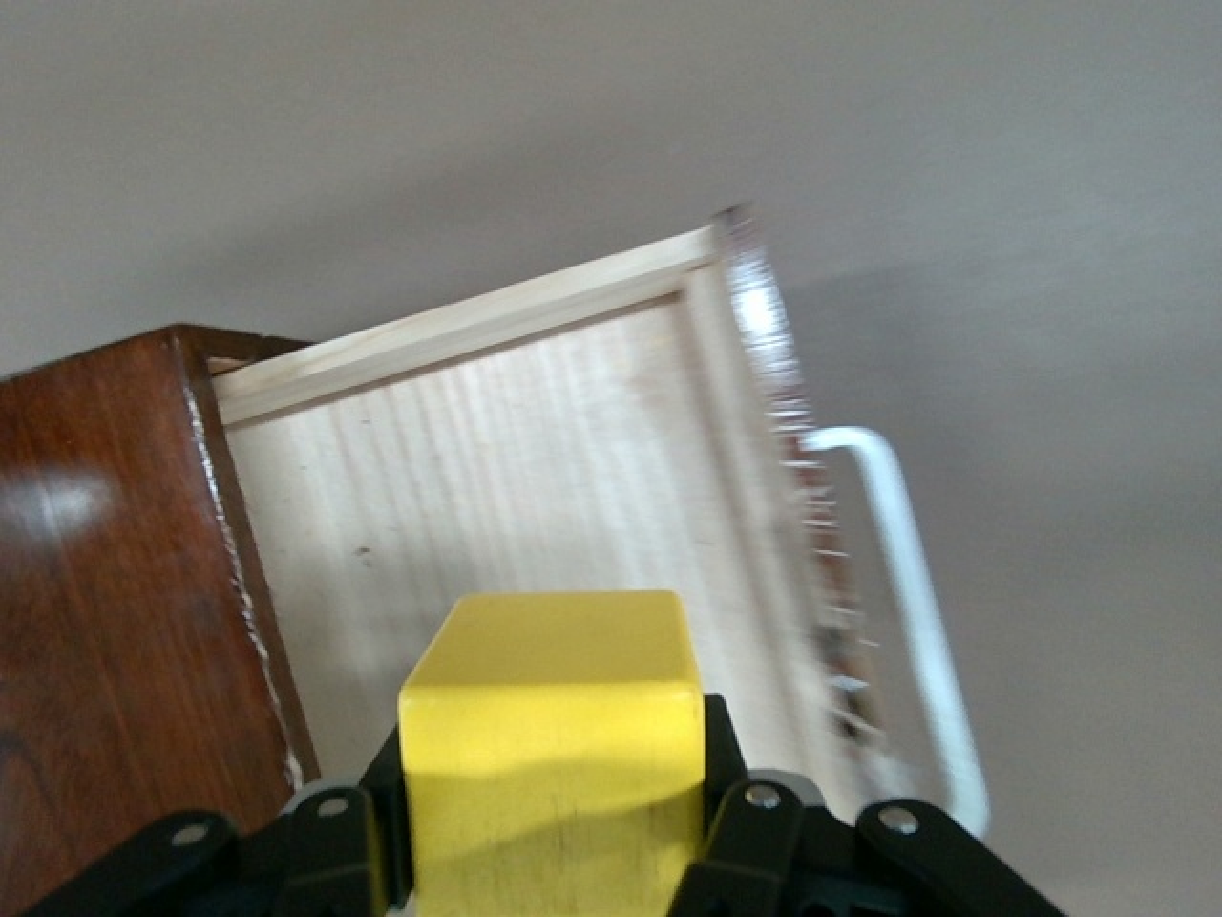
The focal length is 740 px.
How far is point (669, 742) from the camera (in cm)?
13.1
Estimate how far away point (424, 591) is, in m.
0.319
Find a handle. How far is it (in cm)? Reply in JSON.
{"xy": [974, 793], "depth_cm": 40.3}
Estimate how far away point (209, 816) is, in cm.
11.1
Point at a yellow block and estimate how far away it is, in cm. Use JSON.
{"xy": [554, 707], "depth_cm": 13.1}
